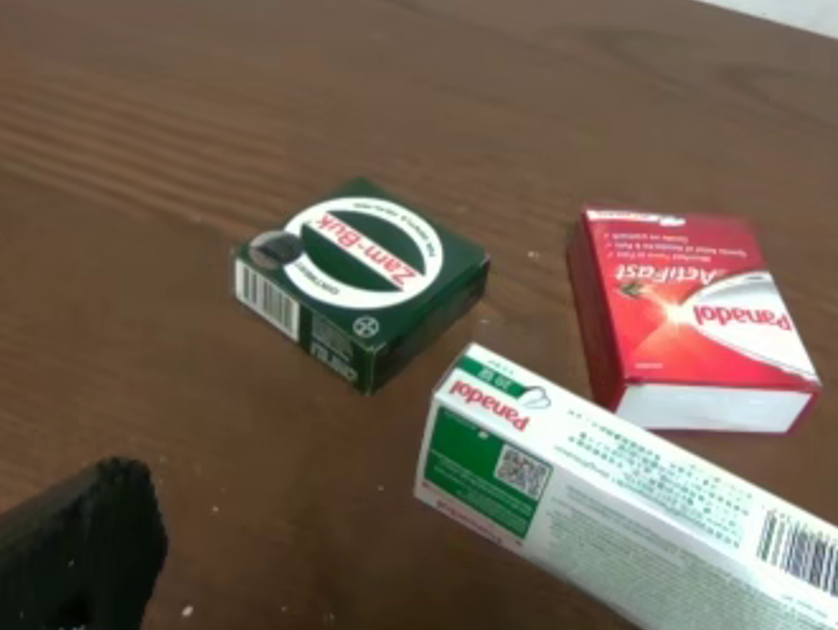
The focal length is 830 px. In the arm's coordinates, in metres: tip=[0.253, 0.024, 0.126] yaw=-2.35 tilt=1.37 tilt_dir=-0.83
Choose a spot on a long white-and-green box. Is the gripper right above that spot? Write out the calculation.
Long white-and-green box: at (709, 560)
Spot straight below the gripper: below the picture
Offset right in the picture ≈ 0.066 m
Offset up in the picture ≈ 0.050 m
Picture right, in the arm's axes = (cos(yaw), sin(yaw)) = (cos(-2.35), sin(-2.35)) = (-0.703, -0.711)
Picture up, in the arm's axes = (-sin(yaw), cos(yaw)) = (0.711, -0.703)
Move = offset right × picture right + offset up × picture up = 0.066 × (-0.703, -0.711) + 0.050 × (0.711, -0.703) = (-0.011, -0.082) m
Target = tip + move = (0.253, 0.024) + (-0.011, -0.082) = (0.242, -0.058) m
Distance to move = √((-0.011)² + (-0.082)²) = 0.083 m
Lined up (within 0.02 m)? 0.083 ≥ 0.02, so no
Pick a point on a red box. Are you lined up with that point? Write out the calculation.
Red box: at (691, 344)
Spot straight below the gripper: below the picture
Offset right in the picture ≈ 0.081 m
Offset up in the picture ≈ 0.137 m
Picture right, in the arm's axes = (cos(yaw), sin(yaw)) = (cos(-2.35), sin(-2.35)) = (-0.703, -0.711)
Picture up, in the arm's axes = (-sin(yaw), cos(yaw)) = (0.711, -0.703)
Move = offset right × picture right + offset up × picture up = 0.081 × (-0.703, -0.711) + 0.137 × (0.711, -0.703) = (0.040, -0.154) m
Target = tip + move = (0.253, 0.024) + (0.040, -0.154) = (0.293, -0.130) m
Distance to move = √(0.040² + (-0.154)²) = 0.159 m
Lined up (within 0.02 m)? 0.159 ≥ 0.02, so no
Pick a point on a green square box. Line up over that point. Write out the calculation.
Green square box: at (359, 278)
Spot straight below the gripper: below the picture
Offset right in the picture ≈ -0.033 m
Offset up in the picture ≈ 0.150 m
Picture right, in the arm's axes = (cos(yaw), sin(yaw)) = (cos(-2.35), sin(-2.35)) = (-0.703, -0.711)
Picture up, in the arm's axes = (-sin(yaw), cos(yaw)) = (0.711, -0.703)
Move = offset right × picture right + offset up × picture up = -0.033 × (-0.703, -0.711) + 0.150 × (0.711, -0.703) = (0.130, -0.082) m
Target = tip + move = (0.253, 0.024) + (0.130, -0.082) = (0.383, -0.058) m
Distance to move = √(0.130² + (-0.082)²) = 0.154 m
Lined up to begin with (within 0.02 m)? 0.154 ≥ 0.02, so no
